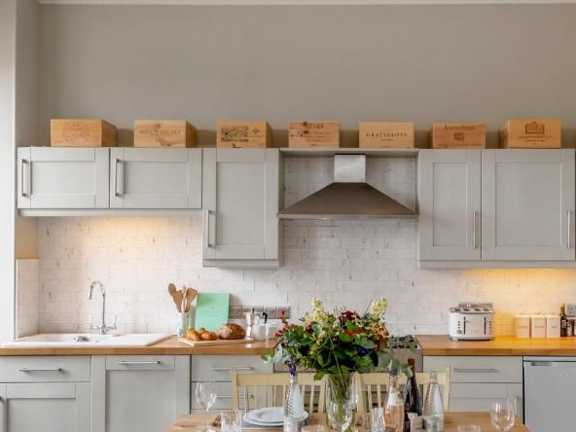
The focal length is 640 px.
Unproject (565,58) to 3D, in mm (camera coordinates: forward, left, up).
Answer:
(4560, -2027, 1148)

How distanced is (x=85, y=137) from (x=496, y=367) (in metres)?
3.11

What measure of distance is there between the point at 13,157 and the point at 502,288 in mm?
3521

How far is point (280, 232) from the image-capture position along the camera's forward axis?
14.8 feet

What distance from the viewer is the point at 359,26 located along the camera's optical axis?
4721mm

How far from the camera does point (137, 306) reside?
4775 millimetres

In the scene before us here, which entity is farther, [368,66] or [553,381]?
[368,66]

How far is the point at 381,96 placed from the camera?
4.68m

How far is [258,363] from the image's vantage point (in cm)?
408

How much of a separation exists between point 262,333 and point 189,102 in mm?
1765

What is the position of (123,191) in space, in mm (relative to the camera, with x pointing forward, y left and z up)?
(4431, 1098, 161)

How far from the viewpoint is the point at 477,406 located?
12.8ft

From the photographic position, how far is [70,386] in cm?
412

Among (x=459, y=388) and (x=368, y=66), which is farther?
(x=368, y=66)

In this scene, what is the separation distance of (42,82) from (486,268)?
11.4 feet

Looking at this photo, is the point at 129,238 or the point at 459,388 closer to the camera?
the point at 459,388

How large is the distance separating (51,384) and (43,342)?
30cm

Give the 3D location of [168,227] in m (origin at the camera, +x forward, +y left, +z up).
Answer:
(4.79, 0.87, -0.09)

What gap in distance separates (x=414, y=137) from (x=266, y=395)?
230 centimetres

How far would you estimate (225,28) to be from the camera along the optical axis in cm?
481

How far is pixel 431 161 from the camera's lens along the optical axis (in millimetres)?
4269
